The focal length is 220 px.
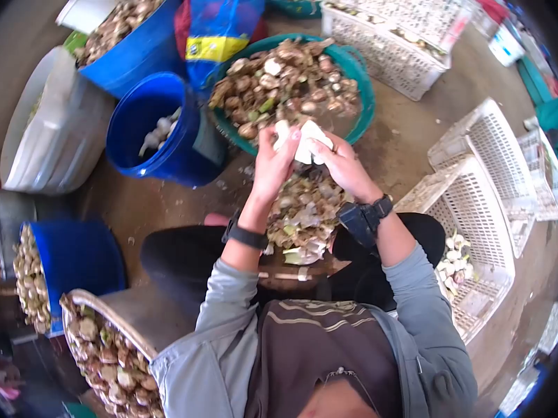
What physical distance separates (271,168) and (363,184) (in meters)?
0.14

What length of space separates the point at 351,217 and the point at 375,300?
8.03 inches

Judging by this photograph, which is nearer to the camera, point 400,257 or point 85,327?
point 400,257

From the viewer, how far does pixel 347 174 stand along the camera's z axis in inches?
11.32

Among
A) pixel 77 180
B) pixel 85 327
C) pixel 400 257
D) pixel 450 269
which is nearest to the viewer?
pixel 400 257

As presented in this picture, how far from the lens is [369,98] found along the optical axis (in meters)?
0.60

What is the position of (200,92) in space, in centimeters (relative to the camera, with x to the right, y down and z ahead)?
(-32.7, -50.6, 77.8)

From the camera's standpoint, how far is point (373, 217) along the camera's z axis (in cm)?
28.2

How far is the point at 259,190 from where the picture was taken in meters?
0.32

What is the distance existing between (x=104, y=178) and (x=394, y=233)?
132.5 centimetres

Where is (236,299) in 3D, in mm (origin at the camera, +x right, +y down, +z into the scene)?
(-62, 137, 297)

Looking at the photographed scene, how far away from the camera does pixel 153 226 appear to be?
2.694 feet

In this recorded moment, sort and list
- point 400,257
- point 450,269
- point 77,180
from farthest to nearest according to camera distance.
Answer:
point 77,180 → point 450,269 → point 400,257

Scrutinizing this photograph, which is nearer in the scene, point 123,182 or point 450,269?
point 450,269

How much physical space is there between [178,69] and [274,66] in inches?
16.29

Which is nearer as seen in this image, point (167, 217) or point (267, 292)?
point (267, 292)

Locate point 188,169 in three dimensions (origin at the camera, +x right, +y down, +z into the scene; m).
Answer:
(-0.307, -0.136, 0.677)

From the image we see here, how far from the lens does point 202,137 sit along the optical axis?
0.57m

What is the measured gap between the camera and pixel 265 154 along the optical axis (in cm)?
32.3

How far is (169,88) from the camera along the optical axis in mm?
672

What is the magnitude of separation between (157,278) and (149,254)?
0.06 meters

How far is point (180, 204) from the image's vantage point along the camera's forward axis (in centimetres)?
80.9

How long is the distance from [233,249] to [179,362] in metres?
0.19
